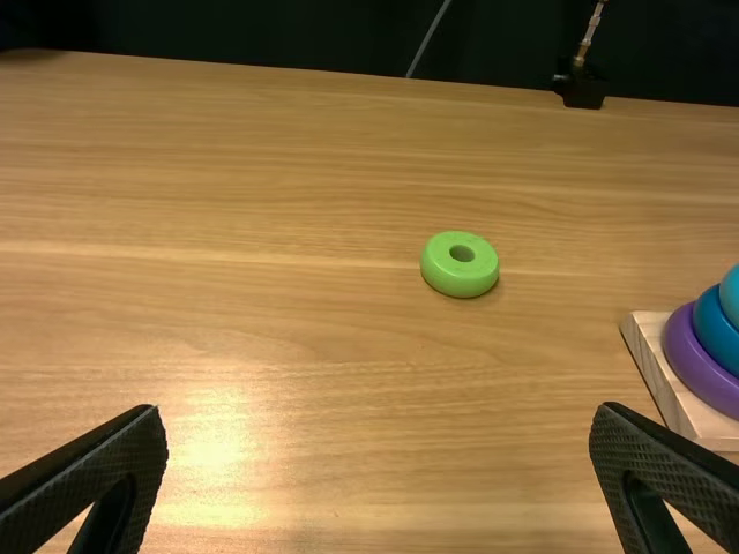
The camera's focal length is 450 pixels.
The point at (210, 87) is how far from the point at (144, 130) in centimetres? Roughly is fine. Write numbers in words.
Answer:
Twelve centimetres.
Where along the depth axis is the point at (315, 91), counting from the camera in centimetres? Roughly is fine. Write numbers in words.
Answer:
Fifty-one centimetres.
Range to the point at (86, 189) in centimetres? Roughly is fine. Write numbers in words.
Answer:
Thirty-four centimetres.
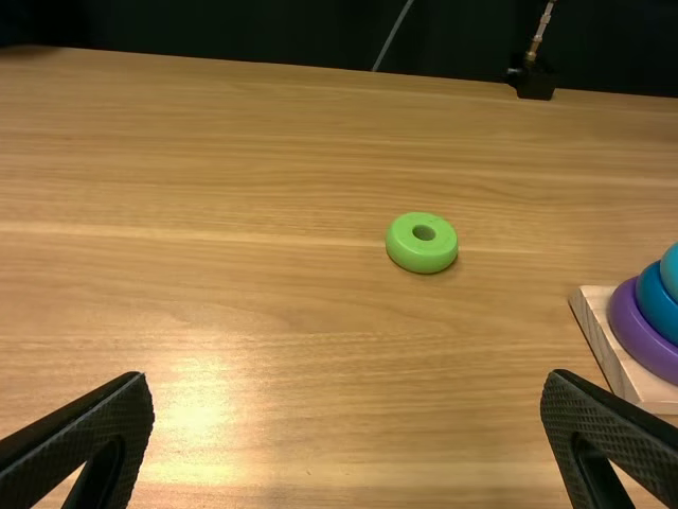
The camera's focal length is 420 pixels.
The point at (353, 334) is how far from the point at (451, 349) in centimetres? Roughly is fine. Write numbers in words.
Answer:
Six centimetres.
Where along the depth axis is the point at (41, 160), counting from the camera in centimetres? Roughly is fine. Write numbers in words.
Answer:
Thirty-six centimetres.
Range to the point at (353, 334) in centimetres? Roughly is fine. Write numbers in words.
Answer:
Twenty-five centimetres.
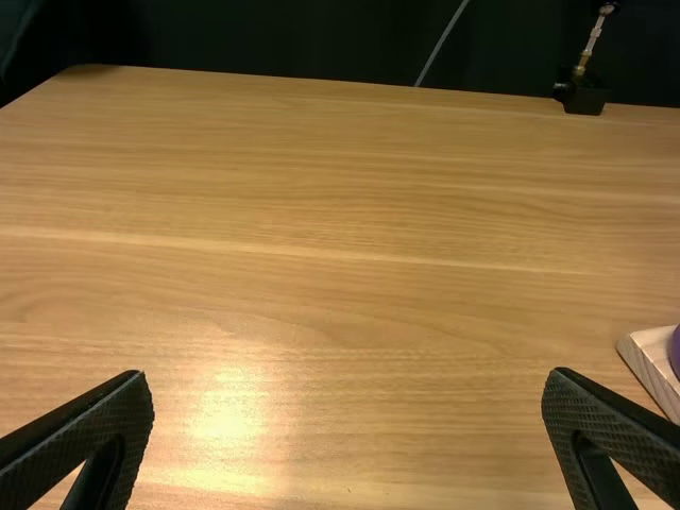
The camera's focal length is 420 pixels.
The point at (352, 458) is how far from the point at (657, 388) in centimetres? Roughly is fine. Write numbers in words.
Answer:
Eighteen centimetres.
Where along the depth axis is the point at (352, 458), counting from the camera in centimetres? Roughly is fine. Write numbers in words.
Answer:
Twenty centimetres.
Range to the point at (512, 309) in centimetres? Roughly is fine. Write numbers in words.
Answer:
Twenty-eight centimetres.
